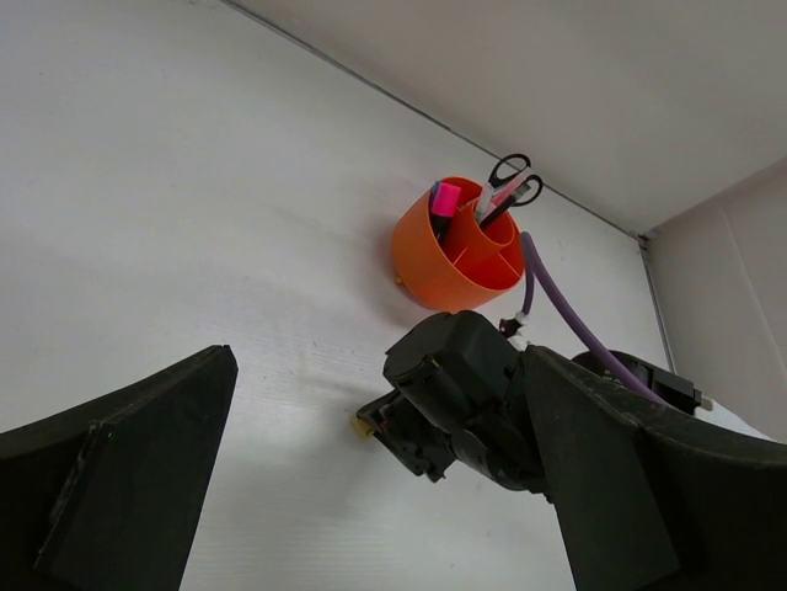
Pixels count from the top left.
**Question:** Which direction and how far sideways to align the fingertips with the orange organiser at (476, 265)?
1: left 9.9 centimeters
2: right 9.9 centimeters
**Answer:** 2

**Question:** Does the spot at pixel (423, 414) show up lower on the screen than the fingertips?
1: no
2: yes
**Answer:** 2

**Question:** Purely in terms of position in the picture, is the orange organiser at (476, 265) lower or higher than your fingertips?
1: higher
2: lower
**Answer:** 1

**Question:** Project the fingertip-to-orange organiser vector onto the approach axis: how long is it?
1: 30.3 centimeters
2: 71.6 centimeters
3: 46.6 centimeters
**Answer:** 1

